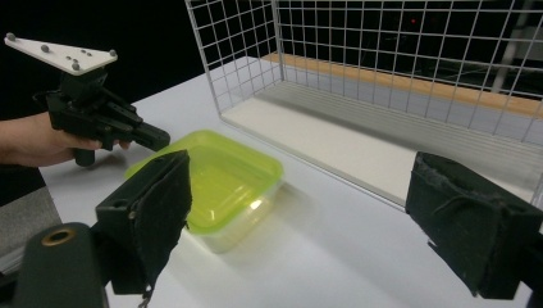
how far the surface at column 94, row 167 from the container near column 211, row 173 -> 195 millimetres
dist the surface at column 132, row 14 to the surface at column 164, row 41? -> 113 millimetres
Q: distance between the surface at column 453, row 117 and the surface at column 397, row 220? -> 206 millimetres
From where this photo was taken, how far away is the surface at column 453, row 117? -> 378 millimetres
Check: the container near column 211, row 173 nearer than 800 millimetres to camera? -> Yes
Depth comparison between the surface at column 287, row 291 and the surface at column 94, row 167: which is farther? -> The surface at column 94, row 167
